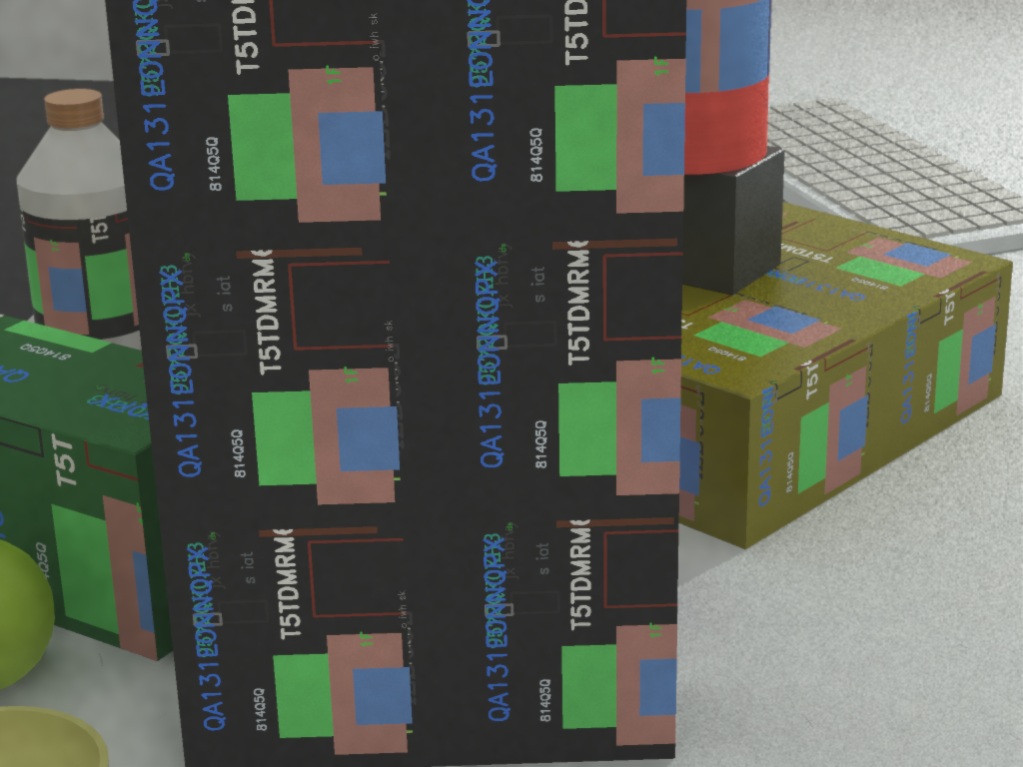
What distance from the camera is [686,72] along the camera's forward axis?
3.091 feet

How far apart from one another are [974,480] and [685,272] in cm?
17.2

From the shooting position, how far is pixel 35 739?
759mm

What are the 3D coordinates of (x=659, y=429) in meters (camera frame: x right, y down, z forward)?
(0.052, 0.016, 0.705)

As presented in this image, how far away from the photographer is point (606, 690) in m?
0.75

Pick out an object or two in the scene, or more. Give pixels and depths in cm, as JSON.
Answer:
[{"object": "keyboard", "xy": [889, 178], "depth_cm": 132.5}]

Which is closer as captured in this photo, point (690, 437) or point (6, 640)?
point (6, 640)

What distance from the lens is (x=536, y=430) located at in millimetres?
704

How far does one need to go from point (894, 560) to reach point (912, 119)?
676mm

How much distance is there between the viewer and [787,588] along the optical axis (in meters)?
0.88

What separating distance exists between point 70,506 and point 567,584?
22.3cm

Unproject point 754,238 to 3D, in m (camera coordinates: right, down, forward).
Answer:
(0.119, -0.071, 0.991)

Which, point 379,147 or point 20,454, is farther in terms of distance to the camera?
point 20,454

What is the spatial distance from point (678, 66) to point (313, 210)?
12.9cm

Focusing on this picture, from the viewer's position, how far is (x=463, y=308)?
684 millimetres

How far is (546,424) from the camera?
27.68 inches

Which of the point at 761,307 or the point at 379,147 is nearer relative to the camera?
the point at 379,147

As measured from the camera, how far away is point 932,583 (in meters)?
0.88
